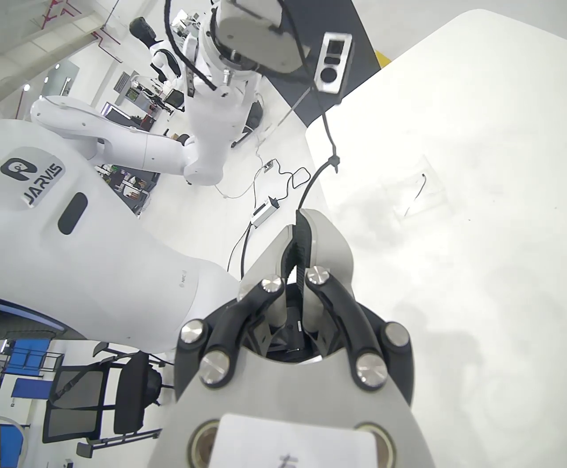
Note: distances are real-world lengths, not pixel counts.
* **line length point (277, 440) to point (344, 401):** 19 mm
* **distance from point (449, 426) to point (230, 339):** 371 mm
* **camera depth of point (258, 213):** 1863 mm
* **depth reading for point (122, 60):** 4549 mm
* **point (449, 426) depth estimate:** 256 mm
* **point (214, 208) range from camera:** 2486 mm
* **lens-to-point (344, 401) distance:** 52 mm
